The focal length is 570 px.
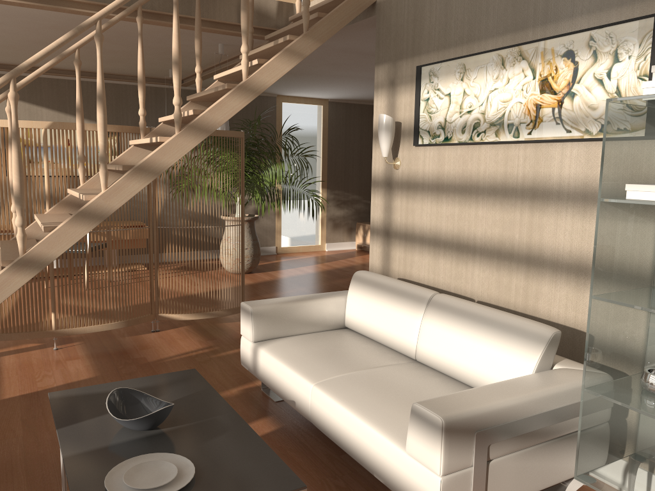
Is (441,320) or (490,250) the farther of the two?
(490,250)

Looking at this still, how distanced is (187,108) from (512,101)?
2425mm

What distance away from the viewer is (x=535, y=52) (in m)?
2.75

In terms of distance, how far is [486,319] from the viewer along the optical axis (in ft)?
8.36

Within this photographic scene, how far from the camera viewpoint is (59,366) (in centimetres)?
382

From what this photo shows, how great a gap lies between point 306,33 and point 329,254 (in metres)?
5.40

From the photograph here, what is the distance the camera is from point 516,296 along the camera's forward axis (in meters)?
2.95

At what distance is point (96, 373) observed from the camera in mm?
3705

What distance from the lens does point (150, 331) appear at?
4650 millimetres

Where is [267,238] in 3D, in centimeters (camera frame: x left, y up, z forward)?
(92, 10, 868)

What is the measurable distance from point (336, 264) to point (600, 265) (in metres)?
6.15

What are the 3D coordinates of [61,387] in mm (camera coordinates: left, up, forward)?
(1623, -869, 3465)

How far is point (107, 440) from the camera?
7.23 ft

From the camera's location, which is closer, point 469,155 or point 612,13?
point 612,13

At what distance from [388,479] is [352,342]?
3.69 ft

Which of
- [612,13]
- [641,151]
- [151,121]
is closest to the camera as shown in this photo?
[641,151]

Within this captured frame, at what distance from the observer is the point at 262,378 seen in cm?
309

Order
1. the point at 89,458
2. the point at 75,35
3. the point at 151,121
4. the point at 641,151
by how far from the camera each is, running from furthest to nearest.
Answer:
the point at 151,121, the point at 75,35, the point at 89,458, the point at 641,151

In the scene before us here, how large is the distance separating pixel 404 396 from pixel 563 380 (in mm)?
645

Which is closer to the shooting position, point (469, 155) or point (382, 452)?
point (382, 452)

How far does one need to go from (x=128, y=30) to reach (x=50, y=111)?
9.12 ft

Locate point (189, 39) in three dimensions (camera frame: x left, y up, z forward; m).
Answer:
(1.25, 1.86, 5.11)

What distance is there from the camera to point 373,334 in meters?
3.21
